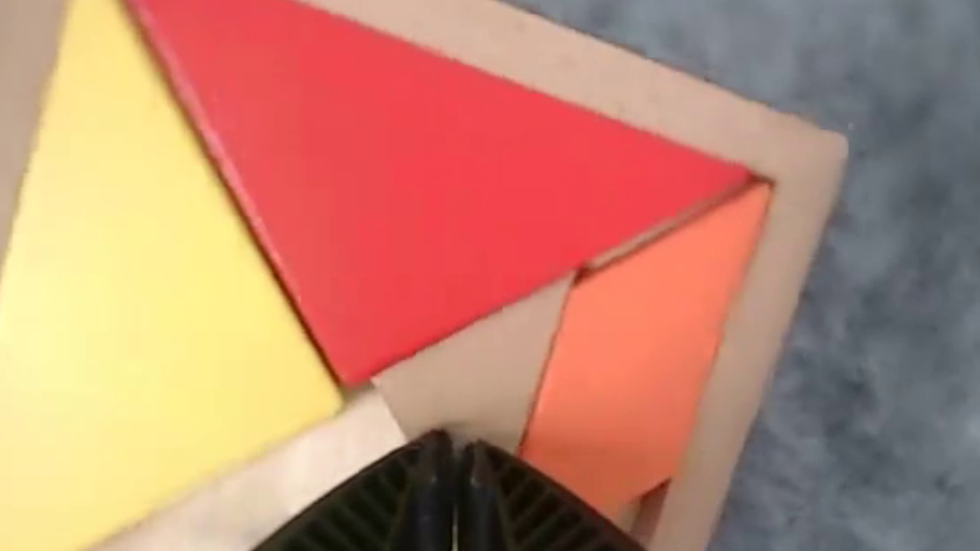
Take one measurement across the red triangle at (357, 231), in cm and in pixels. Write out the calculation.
Real size ~ 4.8 cm
Opposite edges: (317, 338), (425, 51)
Apparent size = sqrt((425 - 317)**2 + (338 - 51)**2) = 307 px
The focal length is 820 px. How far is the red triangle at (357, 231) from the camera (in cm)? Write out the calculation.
Distance = focal length * real size / apparent size = 820 * 4.8 / 307 = 12.8 cm
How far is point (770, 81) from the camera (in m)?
0.137
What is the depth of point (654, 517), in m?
0.145
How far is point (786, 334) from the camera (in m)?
0.143
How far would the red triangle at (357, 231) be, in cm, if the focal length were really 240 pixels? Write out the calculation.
Distance = focal length * real size / apparent size = 240 * 4.8 / 307 = 3.8 cm
